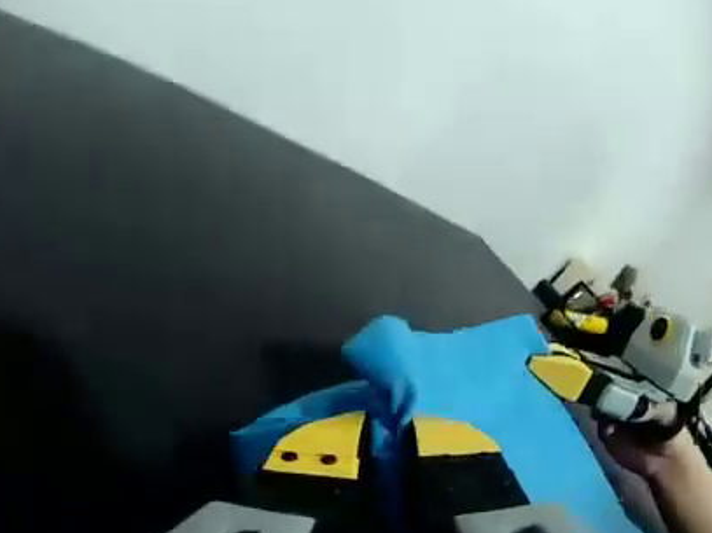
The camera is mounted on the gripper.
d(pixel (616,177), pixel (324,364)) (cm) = 124
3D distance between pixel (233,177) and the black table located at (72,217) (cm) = 16
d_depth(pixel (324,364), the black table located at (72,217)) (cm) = 5
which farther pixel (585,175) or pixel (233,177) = pixel (585,175)
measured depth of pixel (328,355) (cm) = 19
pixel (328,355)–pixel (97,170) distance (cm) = 17
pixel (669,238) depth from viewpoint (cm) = 170
